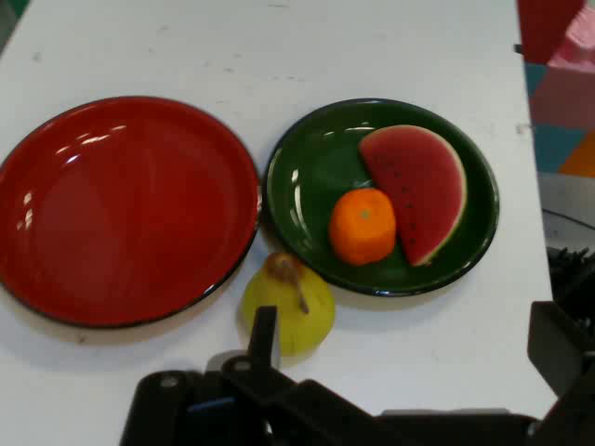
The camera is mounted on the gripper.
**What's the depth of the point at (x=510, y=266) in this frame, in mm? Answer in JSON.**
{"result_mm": 531}

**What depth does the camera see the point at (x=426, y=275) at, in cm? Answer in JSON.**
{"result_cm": 50.6}

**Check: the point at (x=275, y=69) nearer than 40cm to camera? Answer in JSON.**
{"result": false}

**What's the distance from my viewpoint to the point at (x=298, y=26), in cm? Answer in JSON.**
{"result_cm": 68.0}

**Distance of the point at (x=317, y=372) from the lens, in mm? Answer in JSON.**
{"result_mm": 471}

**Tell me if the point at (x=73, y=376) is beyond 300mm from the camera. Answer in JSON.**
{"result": true}

